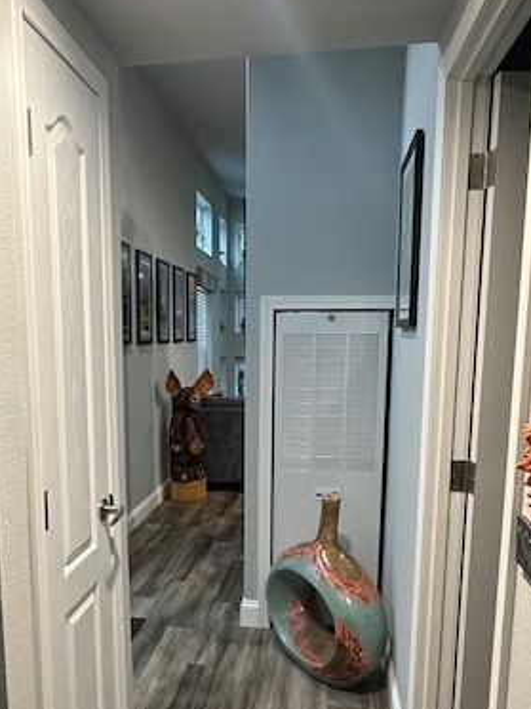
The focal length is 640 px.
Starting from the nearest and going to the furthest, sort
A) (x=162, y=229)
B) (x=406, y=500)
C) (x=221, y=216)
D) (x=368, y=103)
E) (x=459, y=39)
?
(x=459, y=39), (x=406, y=500), (x=368, y=103), (x=162, y=229), (x=221, y=216)

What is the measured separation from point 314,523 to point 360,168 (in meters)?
1.61

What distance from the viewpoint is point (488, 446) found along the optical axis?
6.01ft

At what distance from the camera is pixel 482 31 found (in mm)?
1555

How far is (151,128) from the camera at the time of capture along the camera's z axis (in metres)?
5.29

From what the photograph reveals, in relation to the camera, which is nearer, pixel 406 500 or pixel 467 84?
pixel 467 84

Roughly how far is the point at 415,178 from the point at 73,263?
4.18ft

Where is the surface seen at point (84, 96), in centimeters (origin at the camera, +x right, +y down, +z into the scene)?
(-49, -66, 176)

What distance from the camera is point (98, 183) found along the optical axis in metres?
1.86

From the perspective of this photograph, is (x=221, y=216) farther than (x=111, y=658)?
Yes

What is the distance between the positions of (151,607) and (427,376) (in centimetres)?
215

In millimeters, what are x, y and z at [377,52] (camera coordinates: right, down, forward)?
(455, -1251, 3009)

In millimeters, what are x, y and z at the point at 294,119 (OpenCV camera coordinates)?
(103, -1004, 3040)

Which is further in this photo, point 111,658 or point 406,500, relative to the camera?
point 406,500

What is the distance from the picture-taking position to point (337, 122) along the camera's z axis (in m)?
3.02

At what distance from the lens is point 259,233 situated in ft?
9.95

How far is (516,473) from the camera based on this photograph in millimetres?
1073

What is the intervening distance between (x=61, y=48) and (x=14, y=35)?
245 millimetres

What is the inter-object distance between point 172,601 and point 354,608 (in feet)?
4.15

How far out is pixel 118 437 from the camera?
1985 mm

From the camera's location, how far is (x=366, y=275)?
3.00m

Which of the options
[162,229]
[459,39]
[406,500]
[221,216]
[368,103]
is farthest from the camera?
[221,216]

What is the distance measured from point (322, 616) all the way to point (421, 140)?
2.01 m
